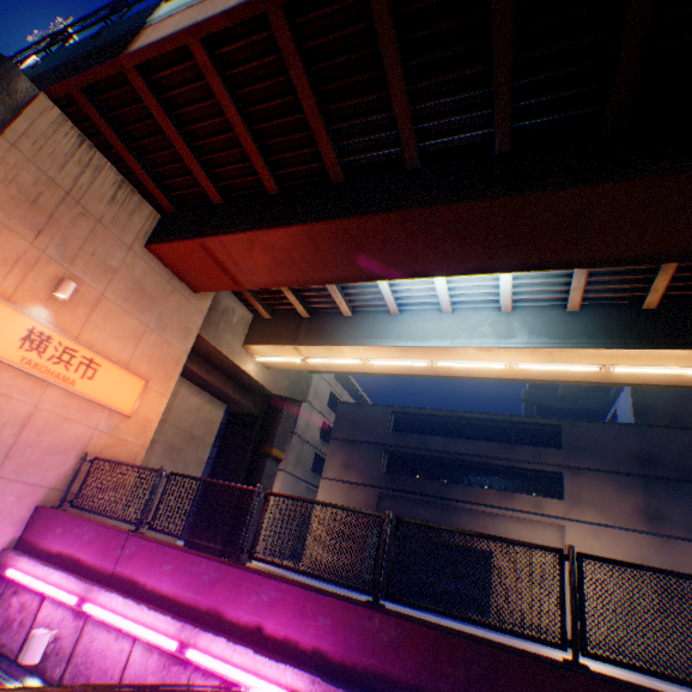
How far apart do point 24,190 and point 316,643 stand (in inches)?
397

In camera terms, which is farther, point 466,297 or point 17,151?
point 466,297

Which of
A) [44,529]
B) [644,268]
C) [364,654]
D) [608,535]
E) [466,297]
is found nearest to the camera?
[364,654]

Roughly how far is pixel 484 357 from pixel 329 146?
759 cm

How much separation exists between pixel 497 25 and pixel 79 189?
9205 mm

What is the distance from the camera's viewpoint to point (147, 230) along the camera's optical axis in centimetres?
1074

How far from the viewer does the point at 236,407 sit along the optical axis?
18149 millimetres

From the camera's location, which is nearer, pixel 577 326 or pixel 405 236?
pixel 405 236

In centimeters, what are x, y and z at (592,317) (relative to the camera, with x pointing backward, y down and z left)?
(-1086, -77, -689)

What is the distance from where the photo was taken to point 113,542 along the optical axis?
703cm

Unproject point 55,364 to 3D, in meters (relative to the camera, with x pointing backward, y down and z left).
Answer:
(-8.46, 0.42, 6.49)

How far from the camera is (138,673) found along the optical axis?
5657 millimetres

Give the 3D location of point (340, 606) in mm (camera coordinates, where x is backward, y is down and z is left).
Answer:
(-5241, 3625, 79)

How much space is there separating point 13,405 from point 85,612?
4345 mm

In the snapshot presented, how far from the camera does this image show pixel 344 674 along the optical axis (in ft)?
15.9

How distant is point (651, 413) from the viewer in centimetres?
2305

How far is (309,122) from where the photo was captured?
26.0 ft

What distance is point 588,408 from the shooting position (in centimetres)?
4670

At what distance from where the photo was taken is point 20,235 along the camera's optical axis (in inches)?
313

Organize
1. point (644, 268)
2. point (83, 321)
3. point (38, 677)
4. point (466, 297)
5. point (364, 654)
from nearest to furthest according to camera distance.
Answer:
point (364, 654)
point (38, 677)
point (83, 321)
point (644, 268)
point (466, 297)

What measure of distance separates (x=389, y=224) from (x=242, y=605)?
24.0ft

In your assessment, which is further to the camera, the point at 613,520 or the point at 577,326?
the point at 613,520

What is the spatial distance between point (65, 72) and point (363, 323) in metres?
10.2
